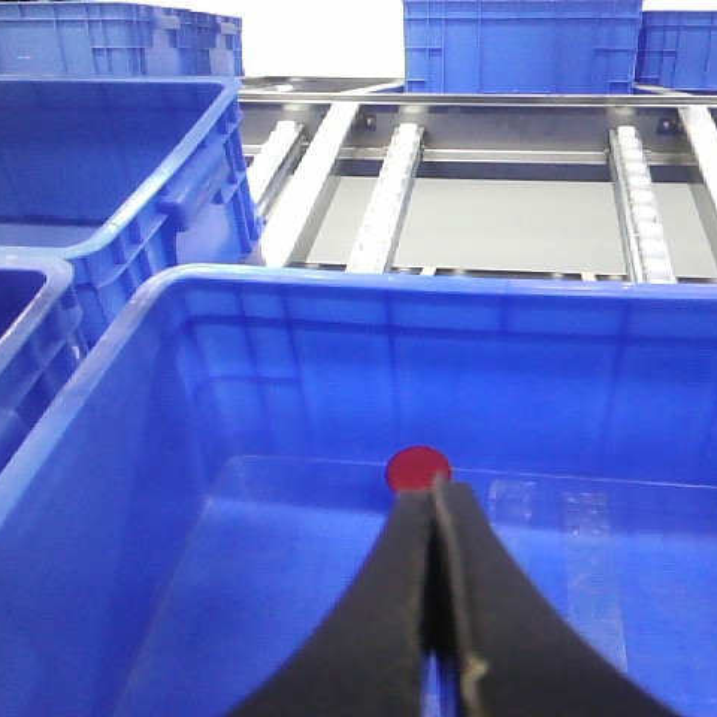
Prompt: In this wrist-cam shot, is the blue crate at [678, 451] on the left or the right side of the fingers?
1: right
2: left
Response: 1

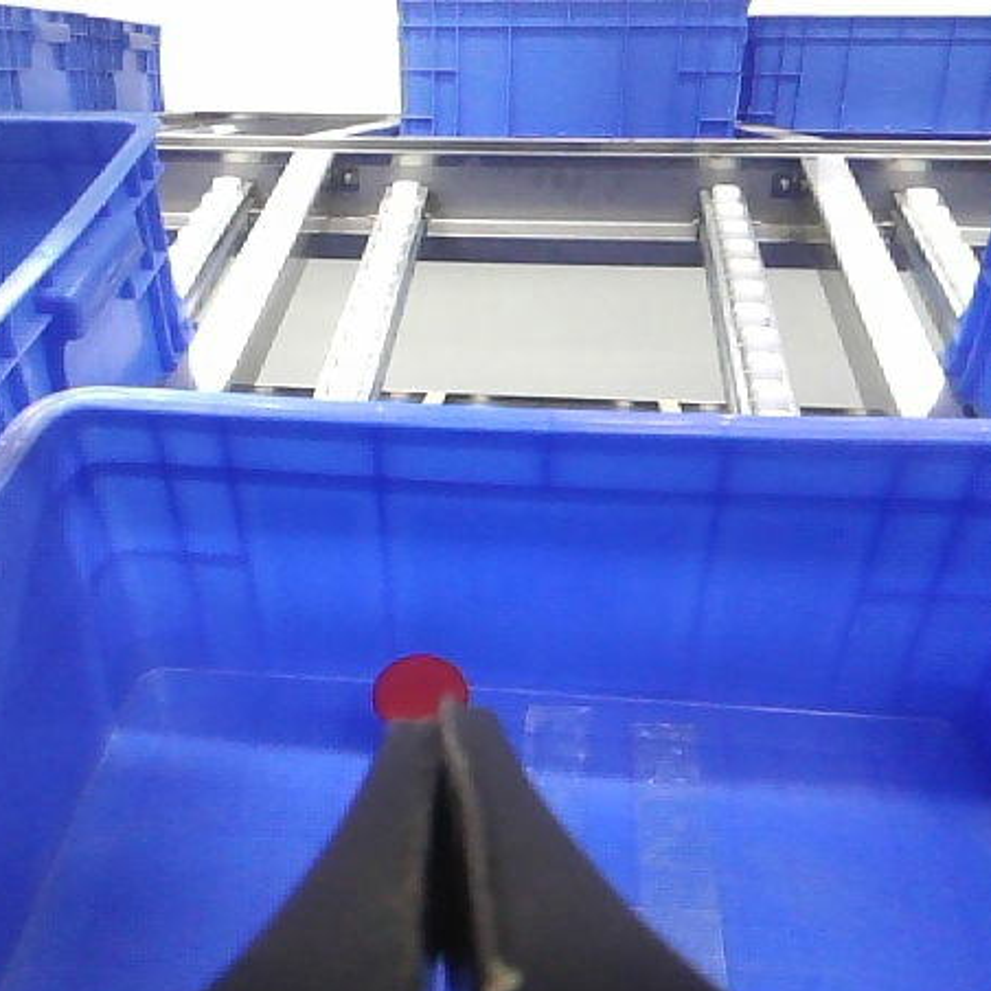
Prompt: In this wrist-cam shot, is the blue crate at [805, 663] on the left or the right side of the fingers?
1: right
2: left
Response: 1

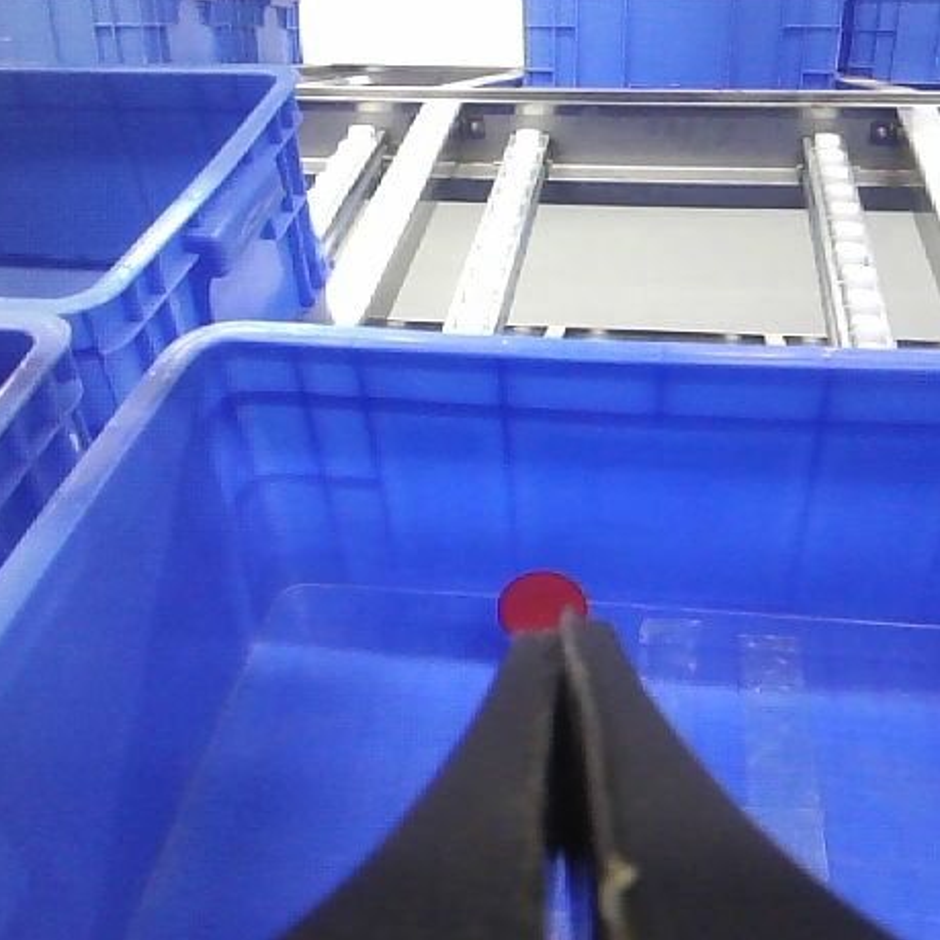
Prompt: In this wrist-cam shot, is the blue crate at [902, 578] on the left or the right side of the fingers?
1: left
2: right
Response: 2

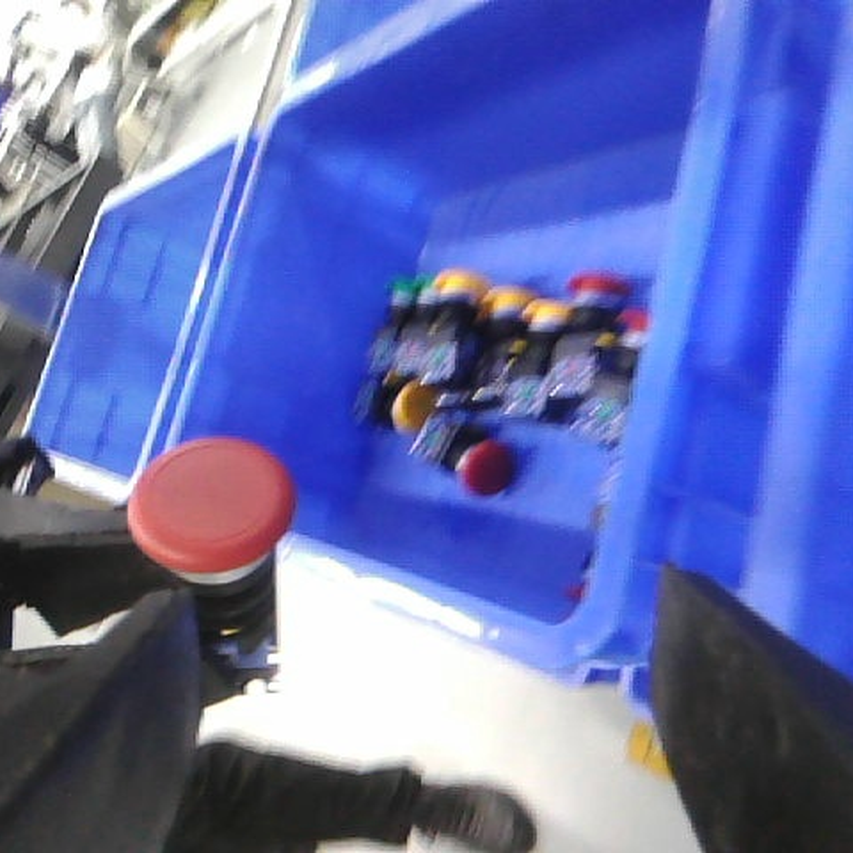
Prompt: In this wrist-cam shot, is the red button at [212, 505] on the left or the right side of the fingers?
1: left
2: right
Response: 1

